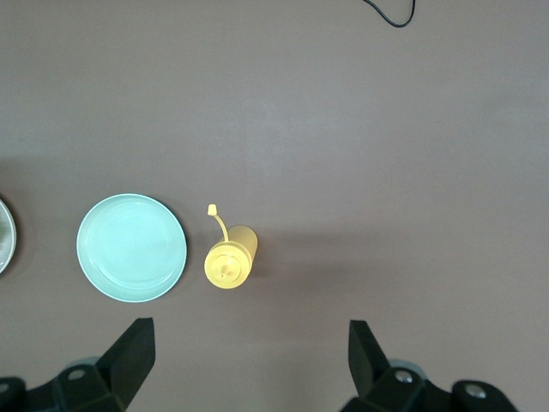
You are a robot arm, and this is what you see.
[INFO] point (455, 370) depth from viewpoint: 24.8 in
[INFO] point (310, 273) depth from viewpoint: 24.2 in
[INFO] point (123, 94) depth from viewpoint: 23.1 in
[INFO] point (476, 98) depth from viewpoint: 22.8 in
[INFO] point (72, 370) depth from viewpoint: 4.2 in
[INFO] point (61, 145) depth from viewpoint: 23.5 in
